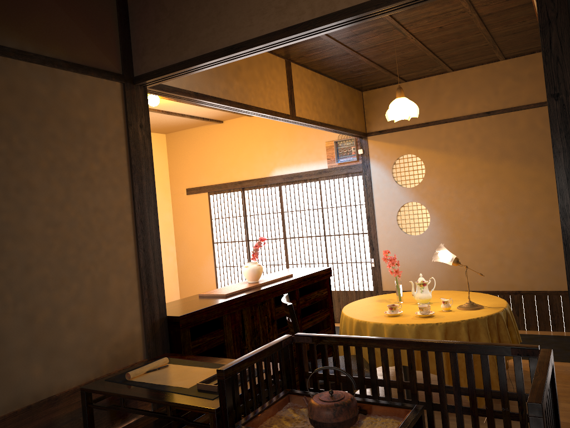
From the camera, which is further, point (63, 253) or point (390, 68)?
point (390, 68)

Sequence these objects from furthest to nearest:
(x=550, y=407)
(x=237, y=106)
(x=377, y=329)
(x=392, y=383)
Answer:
(x=237, y=106), (x=377, y=329), (x=392, y=383), (x=550, y=407)

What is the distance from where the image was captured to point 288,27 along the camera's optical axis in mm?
2506

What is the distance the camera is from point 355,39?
14.6ft

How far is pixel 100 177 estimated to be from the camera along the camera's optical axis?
9.29 ft

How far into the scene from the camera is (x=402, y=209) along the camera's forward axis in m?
7.66

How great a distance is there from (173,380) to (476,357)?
215cm

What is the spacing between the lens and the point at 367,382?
2.30m

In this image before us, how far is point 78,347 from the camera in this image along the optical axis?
2609mm

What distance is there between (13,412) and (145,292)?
932mm

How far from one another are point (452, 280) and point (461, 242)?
0.47m

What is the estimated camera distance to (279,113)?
458 cm

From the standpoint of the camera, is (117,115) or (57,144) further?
(117,115)

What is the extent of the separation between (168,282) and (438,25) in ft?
18.7

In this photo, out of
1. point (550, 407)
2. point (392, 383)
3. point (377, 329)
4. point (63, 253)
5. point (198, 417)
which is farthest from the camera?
point (377, 329)

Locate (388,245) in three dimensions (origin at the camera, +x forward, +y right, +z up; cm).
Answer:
(631, 133, -58)

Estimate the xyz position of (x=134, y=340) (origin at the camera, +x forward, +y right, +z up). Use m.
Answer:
(2.93, -0.89, -0.84)

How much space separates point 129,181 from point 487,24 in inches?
133

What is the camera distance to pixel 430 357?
11.2 feet

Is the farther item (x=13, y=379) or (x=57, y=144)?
(x=57, y=144)

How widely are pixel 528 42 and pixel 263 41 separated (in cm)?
364

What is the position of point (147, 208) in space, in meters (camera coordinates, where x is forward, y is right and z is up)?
(3.09, -0.86, -0.06)

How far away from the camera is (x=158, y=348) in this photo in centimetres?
306
